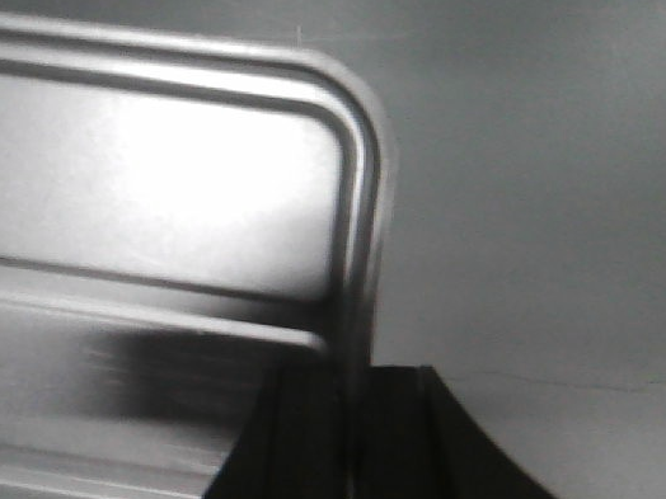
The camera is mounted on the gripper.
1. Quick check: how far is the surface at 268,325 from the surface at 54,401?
My estimate is 53 millimetres.
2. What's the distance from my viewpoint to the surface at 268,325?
About 131 millimetres.
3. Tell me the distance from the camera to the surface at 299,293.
130 millimetres, roughly.
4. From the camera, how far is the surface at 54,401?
The camera is 142 millimetres from the surface at 54,401.
